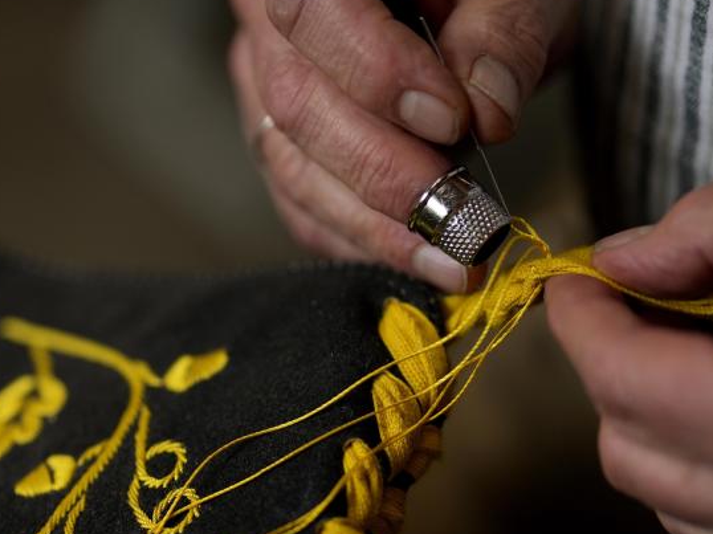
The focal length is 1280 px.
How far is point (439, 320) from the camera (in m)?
0.29
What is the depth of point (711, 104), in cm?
30.6
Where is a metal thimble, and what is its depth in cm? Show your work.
Pixel: (460, 217)
Endpoints: (424, 191), (497, 247)
Span in the image = √((497 − 424)² + (247 − 191)²) = 92 px
True span ≈ 2.0 cm
Distance = focal length × true span / span in the image = 1280 × 2.0 / 92 = 27.8 cm
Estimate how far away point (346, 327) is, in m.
0.28
